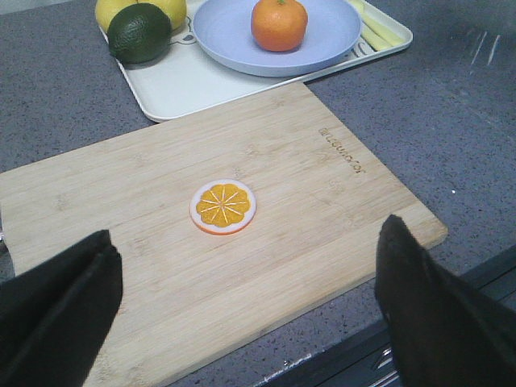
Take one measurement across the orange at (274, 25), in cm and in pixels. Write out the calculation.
Real size ≈ 6.8 cm
Endpoints: (251, 25), (305, 25)
Size in the image = 305 − 251 = 54 px
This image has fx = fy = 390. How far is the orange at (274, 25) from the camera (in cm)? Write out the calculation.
Distance from the camera = focal length × real size / size in the image = 390 × 6.8 / 54 = 49.1 cm
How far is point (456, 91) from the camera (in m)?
0.473
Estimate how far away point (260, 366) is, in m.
0.270
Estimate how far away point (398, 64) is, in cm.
51.5
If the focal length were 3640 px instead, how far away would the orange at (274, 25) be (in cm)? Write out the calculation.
Distance from the camera = focal length × real size / size in the image = 3640 × 6.8 / 54 = 458.4 cm
